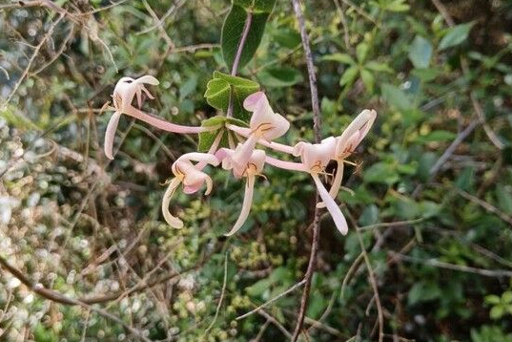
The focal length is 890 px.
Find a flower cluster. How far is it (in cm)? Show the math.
Location: (244, 150)
Endpoints: (107, 127), (343, 165)
Span in pixels = √((343 − 107)² + (165 − 127)²) = 239 px
Physical span ≈ 6.8 cm
Distance = focal length × physical span / span in pixels = 890 × 6.8 / 239 = 25.3 cm
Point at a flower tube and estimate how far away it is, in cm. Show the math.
Location: (130, 110)
Endpoints: (113, 104), (214, 129)
Span in pixels = √((214 − 113)² + (129 − 104)²) = 104 px
Physical span ≈ 3.0 cm
Distance = focal length × physical span / span in pixels = 890 × 3.0 / 104 = 25.7 cm
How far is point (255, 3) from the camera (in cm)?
30.2
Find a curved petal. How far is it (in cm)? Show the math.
Location: (331, 206)
Endpoints: (313, 174), (345, 233)
Span in pixels = √((345 − 313)² + (233 − 174)²) = 67 px
Physical span ≈ 1.9 cm
Distance = focal length × physical span / span in pixels = 890 × 1.9 / 67 = 25.2 cm
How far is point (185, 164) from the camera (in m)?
0.25
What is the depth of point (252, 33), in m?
0.30
